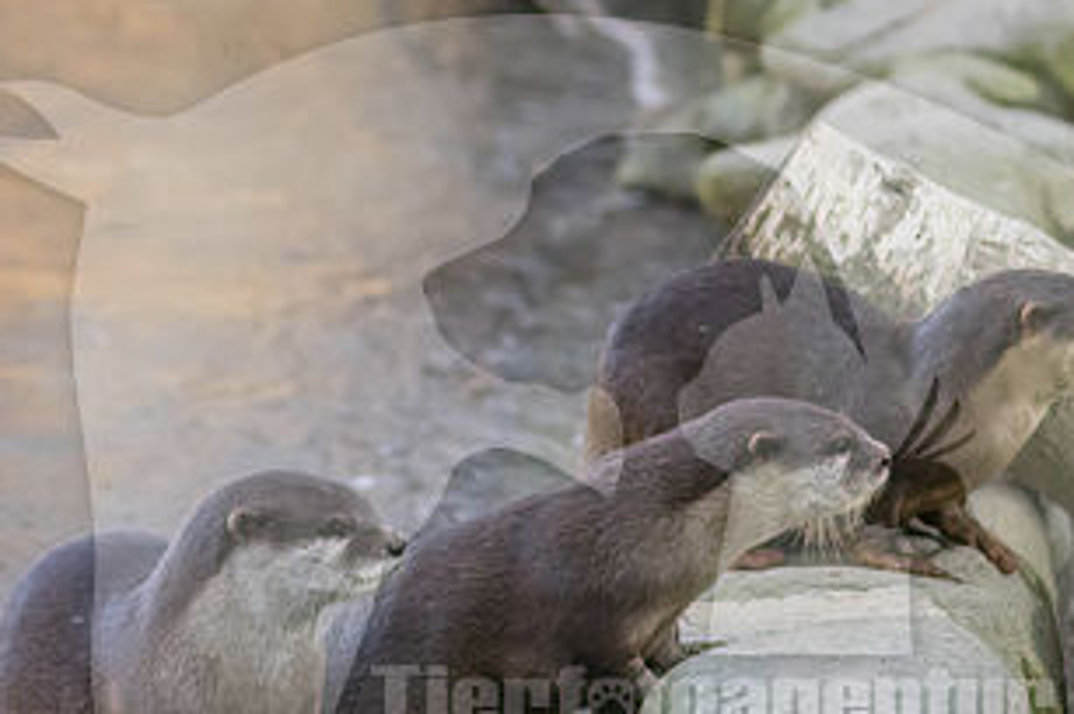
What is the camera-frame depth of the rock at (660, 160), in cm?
1425.8
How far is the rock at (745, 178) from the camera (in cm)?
1245.3
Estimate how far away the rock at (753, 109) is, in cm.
1362.5
